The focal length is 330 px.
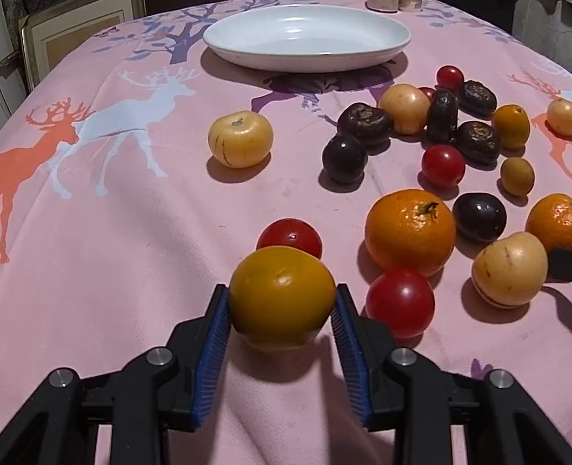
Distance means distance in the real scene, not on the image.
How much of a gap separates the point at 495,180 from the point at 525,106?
0.171 m

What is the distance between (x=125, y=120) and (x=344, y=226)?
0.220 metres

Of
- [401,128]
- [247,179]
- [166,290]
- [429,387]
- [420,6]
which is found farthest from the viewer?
[420,6]

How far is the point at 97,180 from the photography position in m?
0.219

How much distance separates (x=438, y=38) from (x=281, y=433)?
56.4cm

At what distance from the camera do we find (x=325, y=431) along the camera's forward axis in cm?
11.0

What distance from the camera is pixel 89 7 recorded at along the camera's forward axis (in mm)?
1000

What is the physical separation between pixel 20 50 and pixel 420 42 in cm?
170.0

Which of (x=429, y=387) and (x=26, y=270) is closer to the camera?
(x=429, y=387)

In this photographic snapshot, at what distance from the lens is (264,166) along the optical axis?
0.224 metres

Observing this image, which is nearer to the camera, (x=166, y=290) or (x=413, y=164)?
(x=166, y=290)

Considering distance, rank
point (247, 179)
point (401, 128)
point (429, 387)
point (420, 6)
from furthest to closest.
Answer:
1. point (420, 6)
2. point (401, 128)
3. point (247, 179)
4. point (429, 387)

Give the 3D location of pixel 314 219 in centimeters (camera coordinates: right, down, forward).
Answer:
(1.6, -0.8, 19.2)

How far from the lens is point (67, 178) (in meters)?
0.223

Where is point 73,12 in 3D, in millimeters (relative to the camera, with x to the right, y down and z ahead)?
(-934, -946, 992)

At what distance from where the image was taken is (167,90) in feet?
1.040

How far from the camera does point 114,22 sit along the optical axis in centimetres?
107.1

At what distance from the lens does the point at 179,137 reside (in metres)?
0.251

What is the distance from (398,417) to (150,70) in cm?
43.6

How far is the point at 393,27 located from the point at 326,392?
437 mm

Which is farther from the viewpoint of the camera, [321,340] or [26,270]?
[26,270]

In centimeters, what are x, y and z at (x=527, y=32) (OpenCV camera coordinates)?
(134.1, -106.8, 120.9)

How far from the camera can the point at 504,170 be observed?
196 millimetres
